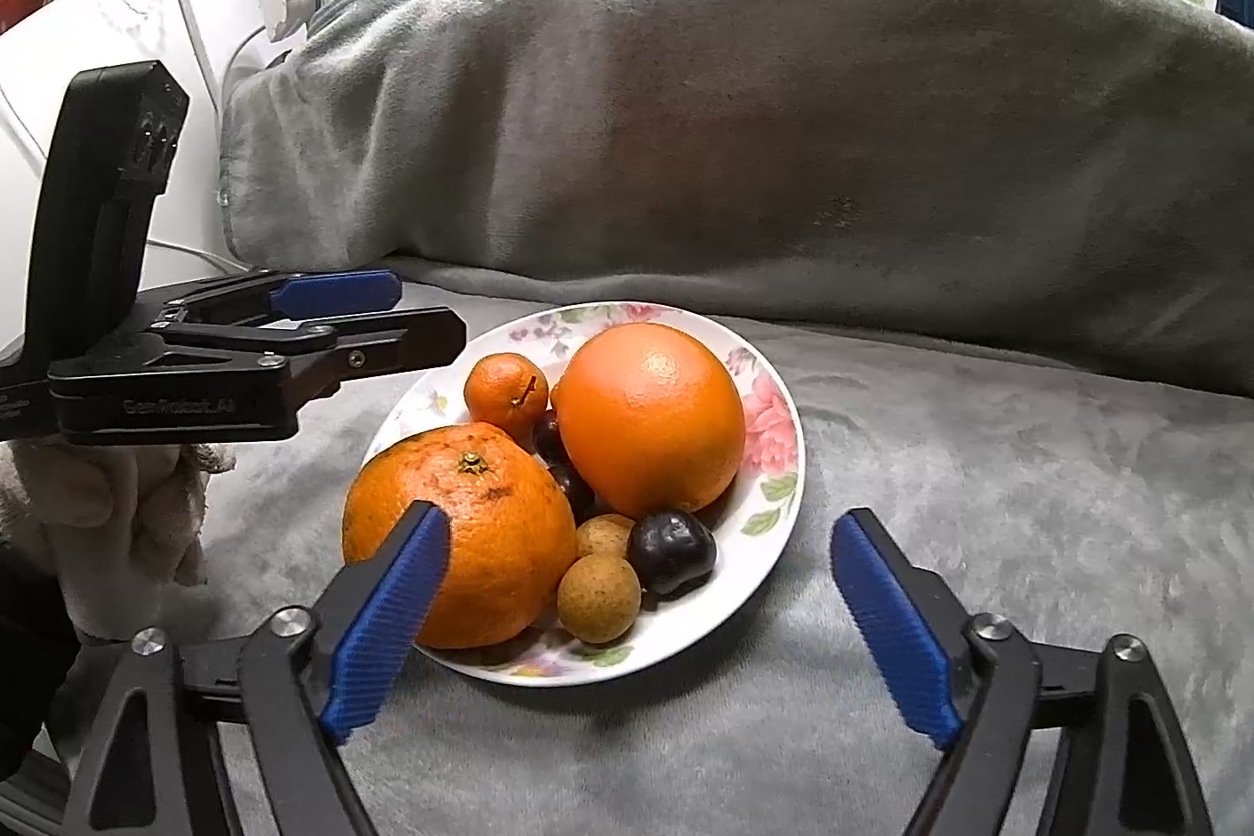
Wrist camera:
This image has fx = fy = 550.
From where the picture was taken, the dark round fruit @ 669,547 is about 15.6 cm away.
Measured across, the big mandarin @ 644,402 comes to 6.1 cm.
The grey blanket @ 719,799 and the dark round fruit @ 669,547 sit about 8.2 cm from each other.
